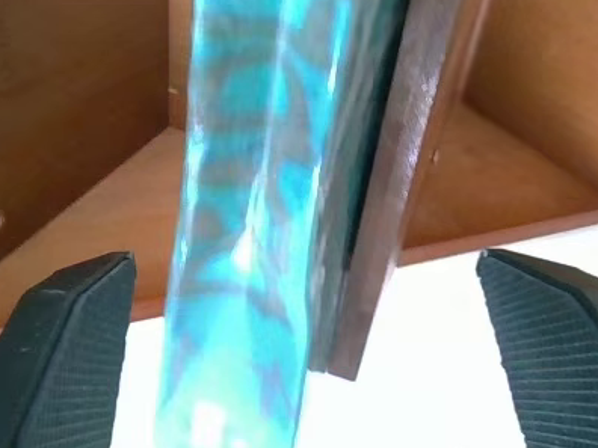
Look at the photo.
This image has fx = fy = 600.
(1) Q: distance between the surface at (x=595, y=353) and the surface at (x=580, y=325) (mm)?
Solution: 5 millimetres.
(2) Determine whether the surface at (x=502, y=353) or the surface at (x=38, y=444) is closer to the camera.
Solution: The surface at (x=38, y=444).
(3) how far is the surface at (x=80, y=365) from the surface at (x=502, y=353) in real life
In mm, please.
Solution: 69 millimetres.
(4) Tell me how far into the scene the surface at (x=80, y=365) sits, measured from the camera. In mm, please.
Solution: 74 millimetres.
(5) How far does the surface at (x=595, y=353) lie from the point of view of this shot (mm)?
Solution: 76 millimetres.
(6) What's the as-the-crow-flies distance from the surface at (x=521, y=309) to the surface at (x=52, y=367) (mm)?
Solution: 69 millimetres.
